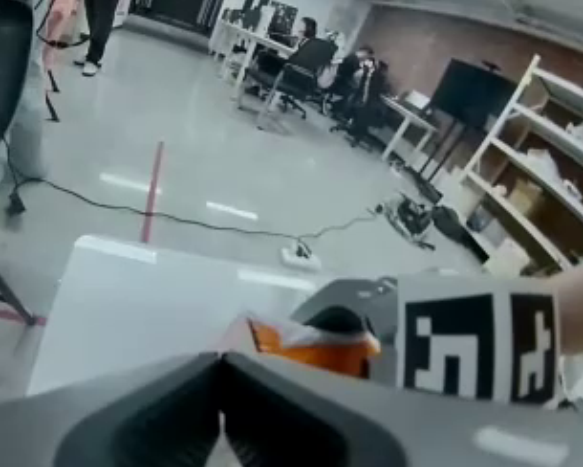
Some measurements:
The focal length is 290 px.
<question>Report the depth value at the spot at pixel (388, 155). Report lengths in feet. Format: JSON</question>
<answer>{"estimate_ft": 14.1}</answer>
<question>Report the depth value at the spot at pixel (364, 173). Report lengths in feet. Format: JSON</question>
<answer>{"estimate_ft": 9.9}</answer>
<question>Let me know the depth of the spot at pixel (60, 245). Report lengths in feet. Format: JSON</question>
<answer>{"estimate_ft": 2.4}</answer>
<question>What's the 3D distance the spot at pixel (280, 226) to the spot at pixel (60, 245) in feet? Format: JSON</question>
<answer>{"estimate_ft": 3.3}</answer>
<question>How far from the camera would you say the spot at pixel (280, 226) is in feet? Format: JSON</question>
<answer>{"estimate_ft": 4.8}</answer>
